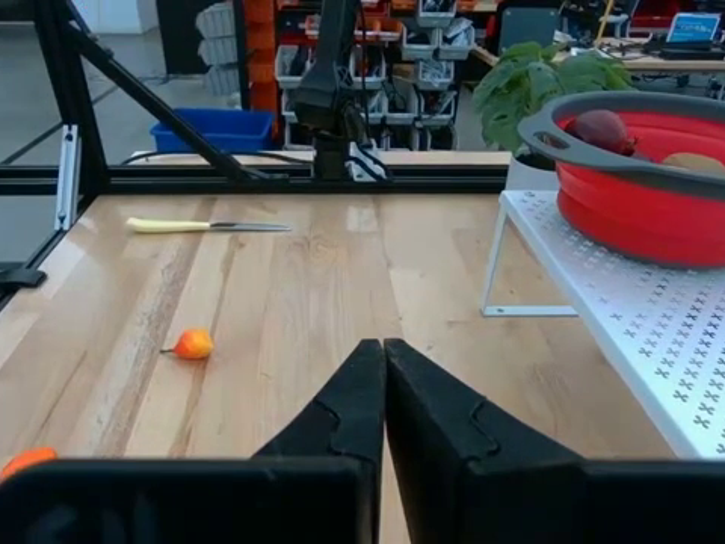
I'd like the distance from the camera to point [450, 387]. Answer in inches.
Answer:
3.1
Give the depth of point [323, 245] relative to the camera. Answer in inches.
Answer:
24.6
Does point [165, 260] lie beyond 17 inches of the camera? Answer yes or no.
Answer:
Yes.
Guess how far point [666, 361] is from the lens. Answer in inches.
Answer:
10.8
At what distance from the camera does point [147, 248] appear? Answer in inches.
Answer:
23.5
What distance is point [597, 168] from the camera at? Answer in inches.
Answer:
11.9
